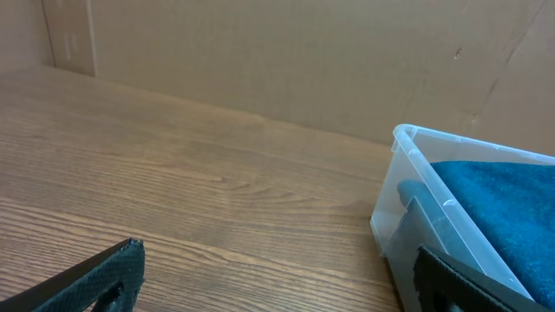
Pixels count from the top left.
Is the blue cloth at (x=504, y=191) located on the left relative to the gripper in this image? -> no
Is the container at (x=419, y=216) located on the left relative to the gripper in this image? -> no
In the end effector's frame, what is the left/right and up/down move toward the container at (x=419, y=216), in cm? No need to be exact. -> right 13 and down 9
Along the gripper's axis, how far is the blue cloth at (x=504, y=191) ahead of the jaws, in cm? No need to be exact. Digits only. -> 15
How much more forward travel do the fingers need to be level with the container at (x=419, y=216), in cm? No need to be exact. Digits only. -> 14
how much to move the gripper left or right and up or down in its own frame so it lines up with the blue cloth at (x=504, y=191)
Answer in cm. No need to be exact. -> right 21 and down 7
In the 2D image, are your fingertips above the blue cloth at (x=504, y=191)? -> no
